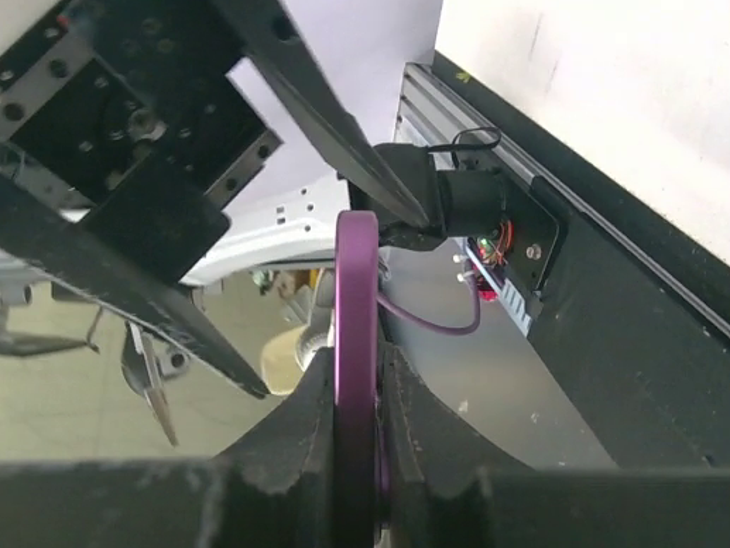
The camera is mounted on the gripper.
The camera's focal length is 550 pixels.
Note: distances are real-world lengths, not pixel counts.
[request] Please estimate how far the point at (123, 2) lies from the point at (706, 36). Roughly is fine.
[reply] 0.31 meters
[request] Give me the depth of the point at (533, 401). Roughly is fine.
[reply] 0.49 meters
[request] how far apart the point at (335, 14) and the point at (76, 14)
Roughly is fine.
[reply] 0.57 meters
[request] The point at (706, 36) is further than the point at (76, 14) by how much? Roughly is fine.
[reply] 0.14 meters
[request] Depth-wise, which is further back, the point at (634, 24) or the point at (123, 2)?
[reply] the point at (634, 24)
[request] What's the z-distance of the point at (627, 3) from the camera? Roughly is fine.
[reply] 0.37 meters
